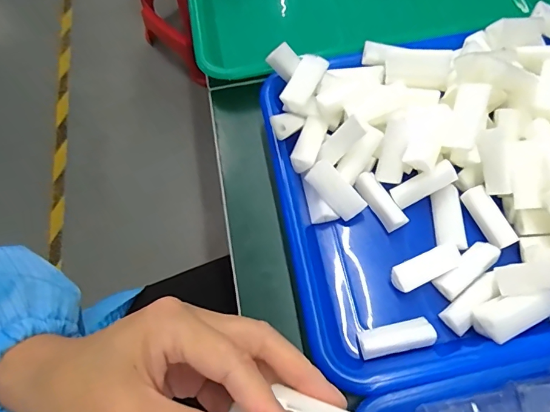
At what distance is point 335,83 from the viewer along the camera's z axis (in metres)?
0.314

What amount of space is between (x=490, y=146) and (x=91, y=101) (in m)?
1.239

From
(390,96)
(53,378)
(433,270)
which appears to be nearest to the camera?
(53,378)

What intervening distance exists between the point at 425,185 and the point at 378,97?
2.88 inches

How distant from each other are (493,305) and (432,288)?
3.8 centimetres

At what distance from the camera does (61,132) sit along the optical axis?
1.195 m

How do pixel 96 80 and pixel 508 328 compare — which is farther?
pixel 96 80

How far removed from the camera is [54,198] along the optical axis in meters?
1.122

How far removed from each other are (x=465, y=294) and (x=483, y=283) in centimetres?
1.4

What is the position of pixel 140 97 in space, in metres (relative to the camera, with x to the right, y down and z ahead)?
(-0.397, -0.322, 1.233)

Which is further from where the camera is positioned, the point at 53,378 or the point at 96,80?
the point at 96,80

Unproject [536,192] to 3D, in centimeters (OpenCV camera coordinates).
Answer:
(17.4, -0.9, 26.8)

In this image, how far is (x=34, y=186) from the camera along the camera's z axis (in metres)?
1.116

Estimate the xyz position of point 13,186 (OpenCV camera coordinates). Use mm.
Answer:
(-683, -52, 1094)

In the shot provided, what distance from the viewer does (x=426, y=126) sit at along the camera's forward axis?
29.1 centimetres

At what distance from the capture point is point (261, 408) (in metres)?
0.180

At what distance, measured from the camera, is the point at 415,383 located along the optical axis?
9.40 inches

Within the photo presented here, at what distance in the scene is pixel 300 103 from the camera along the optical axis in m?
0.312

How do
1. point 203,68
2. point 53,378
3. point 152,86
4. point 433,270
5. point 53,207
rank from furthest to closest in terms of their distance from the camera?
point 152,86
point 53,207
point 203,68
point 433,270
point 53,378

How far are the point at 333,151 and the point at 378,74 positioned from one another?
0.071 meters

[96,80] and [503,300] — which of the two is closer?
[503,300]

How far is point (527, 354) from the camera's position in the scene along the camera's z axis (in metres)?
0.237

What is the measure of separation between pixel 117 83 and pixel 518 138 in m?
1.235
